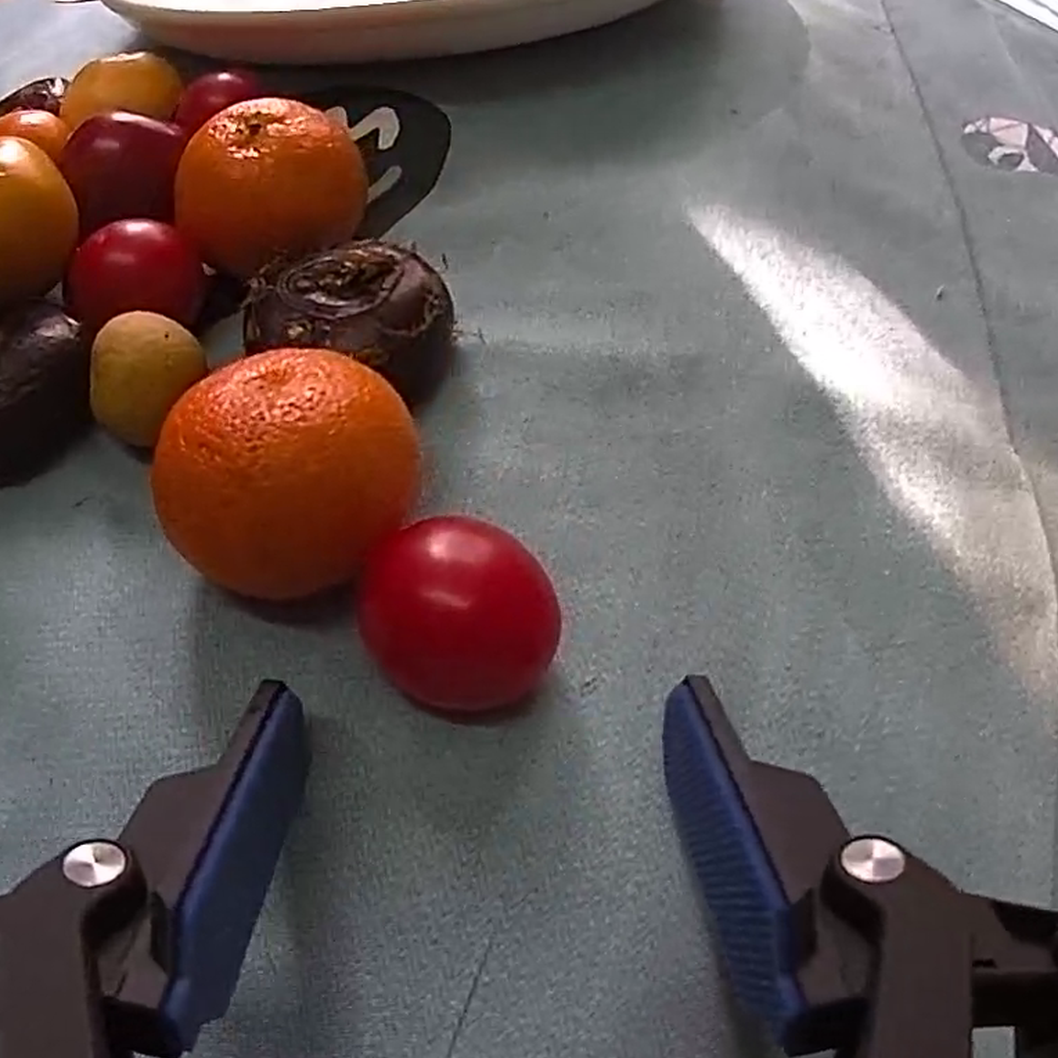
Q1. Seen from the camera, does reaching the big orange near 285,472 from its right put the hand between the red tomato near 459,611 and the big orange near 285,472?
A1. yes

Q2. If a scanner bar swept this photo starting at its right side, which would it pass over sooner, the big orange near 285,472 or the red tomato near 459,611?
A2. the red tomato

